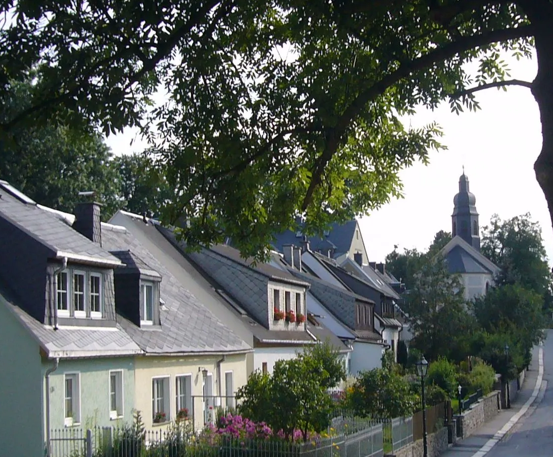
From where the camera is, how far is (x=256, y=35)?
37.3ft

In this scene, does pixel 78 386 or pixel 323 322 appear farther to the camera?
pixel 323 322

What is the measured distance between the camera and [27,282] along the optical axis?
22.1 metres

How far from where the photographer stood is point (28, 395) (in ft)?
68.3

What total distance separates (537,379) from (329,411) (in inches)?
2438

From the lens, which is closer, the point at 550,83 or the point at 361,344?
the point at 550,83

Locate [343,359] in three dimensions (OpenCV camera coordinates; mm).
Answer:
(3604, 7061, 49459)

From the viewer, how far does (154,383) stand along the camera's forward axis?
26507mm

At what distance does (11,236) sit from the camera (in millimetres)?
22603

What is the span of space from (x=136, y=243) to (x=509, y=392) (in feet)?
118

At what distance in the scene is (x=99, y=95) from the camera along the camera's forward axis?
9.07m

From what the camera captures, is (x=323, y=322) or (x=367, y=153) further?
(x=323, y=322)

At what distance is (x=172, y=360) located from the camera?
90.4 ft

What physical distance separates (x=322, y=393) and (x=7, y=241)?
28.0ft

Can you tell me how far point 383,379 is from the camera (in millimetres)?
29922

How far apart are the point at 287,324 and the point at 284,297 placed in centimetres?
115

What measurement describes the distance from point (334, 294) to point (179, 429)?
110 ft

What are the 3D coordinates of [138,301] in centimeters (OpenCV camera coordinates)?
(-406, 214, 2705)

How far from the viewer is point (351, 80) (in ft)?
36.2

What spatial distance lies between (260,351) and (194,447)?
14.8 metres

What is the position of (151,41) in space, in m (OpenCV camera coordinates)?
(-1.25, -1.86, 9.16)

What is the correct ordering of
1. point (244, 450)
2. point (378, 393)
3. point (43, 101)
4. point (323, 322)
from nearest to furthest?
point (43, 101) < point (244, 450) < point (378, 393) < point (323, 322)

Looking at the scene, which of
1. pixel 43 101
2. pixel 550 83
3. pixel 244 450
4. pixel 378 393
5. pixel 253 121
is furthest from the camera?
pixel 378 393
